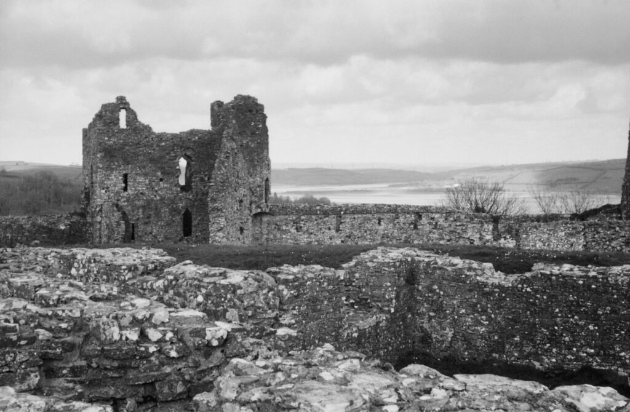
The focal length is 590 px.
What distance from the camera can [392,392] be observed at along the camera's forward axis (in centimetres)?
725

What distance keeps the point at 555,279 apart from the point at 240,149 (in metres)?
16.4

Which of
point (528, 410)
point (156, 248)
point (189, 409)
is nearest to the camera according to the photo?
point (528, 410)

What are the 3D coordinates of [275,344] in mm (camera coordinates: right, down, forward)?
(-833, 2912, 12438)

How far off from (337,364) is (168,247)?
46.0 ft

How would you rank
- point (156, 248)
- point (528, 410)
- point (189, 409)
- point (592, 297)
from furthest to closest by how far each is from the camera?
1. point (156, 248)
2. point (592, 297)
3. point (189, 409)
4. point (528, 410)

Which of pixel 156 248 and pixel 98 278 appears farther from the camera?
pixel 156 248

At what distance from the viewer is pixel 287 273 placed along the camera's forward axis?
14992 millimetres

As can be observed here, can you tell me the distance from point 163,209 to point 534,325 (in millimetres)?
18991

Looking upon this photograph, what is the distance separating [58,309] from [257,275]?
550 centimetres

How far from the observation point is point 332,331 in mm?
15188

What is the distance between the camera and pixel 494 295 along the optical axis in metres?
15.5

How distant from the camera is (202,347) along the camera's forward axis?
8789 mm

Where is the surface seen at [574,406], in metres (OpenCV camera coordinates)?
(3.01, 2.32, 6.87)

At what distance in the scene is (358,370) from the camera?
8.04m

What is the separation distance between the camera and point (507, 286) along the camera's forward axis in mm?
15359

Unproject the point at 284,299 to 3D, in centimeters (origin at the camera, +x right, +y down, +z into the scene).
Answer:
(-74, 225, 1432)

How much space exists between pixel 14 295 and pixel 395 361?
9586mm

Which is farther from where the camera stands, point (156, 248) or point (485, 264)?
point (156, 248)

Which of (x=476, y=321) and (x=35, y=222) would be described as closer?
(x=476, y=321)

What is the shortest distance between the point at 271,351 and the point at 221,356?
74cm

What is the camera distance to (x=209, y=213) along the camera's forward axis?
86.5ft

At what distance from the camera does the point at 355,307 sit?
1594cm
